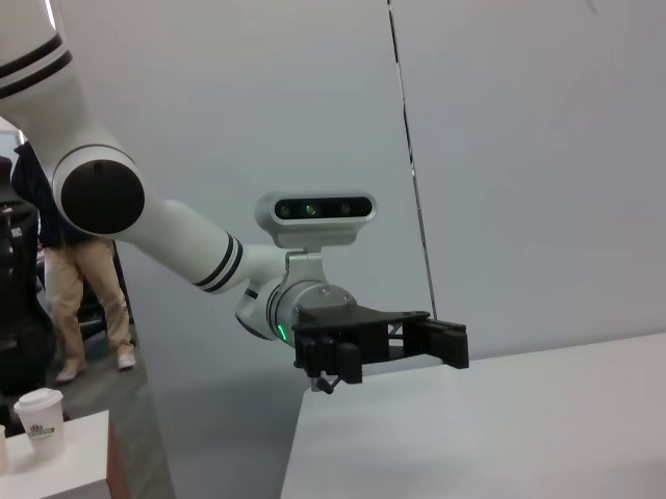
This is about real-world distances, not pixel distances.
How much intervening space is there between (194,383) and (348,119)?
1.344ft

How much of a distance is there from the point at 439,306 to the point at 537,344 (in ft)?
0.471

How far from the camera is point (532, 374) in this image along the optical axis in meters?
0.774

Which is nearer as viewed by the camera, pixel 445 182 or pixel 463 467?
pixel 463 467

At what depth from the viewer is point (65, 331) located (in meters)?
2.510

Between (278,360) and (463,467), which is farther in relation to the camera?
(278,360)

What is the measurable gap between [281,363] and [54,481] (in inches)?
11.78

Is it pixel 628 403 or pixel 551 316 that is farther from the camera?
pixel 551 316

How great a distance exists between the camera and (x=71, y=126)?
44.2 centimetres

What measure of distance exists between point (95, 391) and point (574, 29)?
7.143 feet

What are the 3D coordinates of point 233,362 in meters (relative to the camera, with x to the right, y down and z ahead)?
(-0.144, 0.150, 0.851)

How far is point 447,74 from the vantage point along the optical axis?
2.575ft

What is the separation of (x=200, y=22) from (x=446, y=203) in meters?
0.380

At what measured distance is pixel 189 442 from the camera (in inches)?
34.58

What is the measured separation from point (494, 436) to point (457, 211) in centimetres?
29.9

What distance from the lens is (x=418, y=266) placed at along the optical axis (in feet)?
2.751

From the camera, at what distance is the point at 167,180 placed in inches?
32.26

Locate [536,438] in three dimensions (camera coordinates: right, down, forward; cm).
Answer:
(19.4, 18.5, 62.7)

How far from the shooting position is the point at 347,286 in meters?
0.846

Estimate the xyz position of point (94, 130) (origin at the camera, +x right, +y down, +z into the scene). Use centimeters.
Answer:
(-17.6, -8.6, 45.4)

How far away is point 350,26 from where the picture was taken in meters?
0.774
